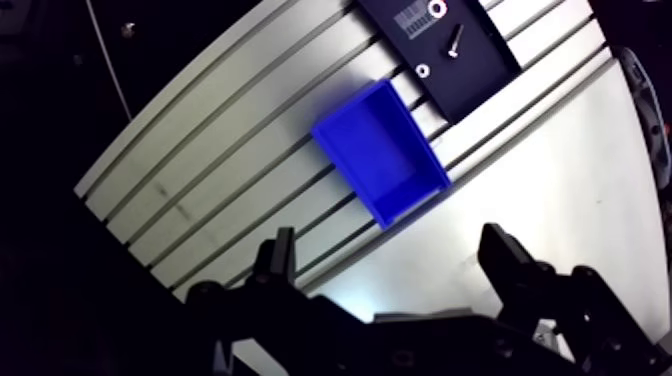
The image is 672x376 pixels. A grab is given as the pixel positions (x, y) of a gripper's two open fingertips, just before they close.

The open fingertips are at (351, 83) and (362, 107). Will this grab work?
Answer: Yes

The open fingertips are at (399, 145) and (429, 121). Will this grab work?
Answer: Yes

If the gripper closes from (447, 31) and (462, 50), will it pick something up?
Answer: No

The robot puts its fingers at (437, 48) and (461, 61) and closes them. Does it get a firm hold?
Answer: Yes

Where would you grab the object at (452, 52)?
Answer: [[443, 34], [467, 47]]

